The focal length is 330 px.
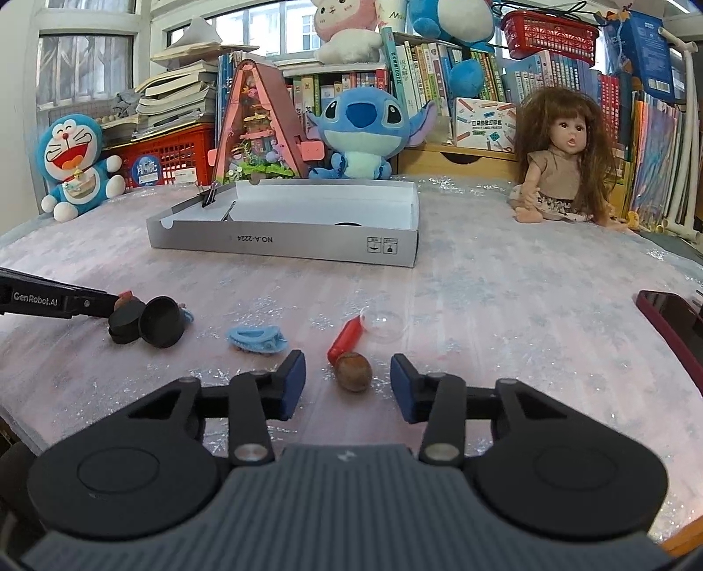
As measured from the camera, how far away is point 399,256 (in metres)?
0.28

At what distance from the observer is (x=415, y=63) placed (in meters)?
0.54

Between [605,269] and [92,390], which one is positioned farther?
[605,269]

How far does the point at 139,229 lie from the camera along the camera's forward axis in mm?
400

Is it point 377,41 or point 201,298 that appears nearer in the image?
point 201,298

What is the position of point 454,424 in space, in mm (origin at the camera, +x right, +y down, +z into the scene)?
(24, 32, 66)

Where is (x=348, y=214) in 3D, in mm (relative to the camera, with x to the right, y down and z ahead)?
(0, -88, 427)

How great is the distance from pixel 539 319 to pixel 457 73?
1.640ft

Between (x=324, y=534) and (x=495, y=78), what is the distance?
714 millimetres

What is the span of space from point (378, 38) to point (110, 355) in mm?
690

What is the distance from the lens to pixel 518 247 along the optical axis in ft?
1.09

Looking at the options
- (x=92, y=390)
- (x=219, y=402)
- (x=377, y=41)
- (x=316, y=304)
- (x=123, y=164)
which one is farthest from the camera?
(x=123, y=164)

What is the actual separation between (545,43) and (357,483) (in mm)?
749

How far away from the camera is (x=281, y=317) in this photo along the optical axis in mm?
223

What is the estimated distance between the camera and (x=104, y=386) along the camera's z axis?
15.2cm

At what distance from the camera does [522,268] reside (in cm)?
28.8

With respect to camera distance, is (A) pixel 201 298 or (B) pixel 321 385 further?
(A) pixel 201 298

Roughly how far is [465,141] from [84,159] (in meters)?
0.80

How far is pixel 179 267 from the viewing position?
0.29 metres

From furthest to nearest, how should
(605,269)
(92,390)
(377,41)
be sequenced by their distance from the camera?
(377,41) → (605,269) → (92,390)

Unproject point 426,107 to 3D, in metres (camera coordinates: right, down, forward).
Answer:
(0.135, -0.301, 0.502)

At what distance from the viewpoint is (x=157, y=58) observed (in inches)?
20.30

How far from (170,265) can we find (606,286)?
441 mm
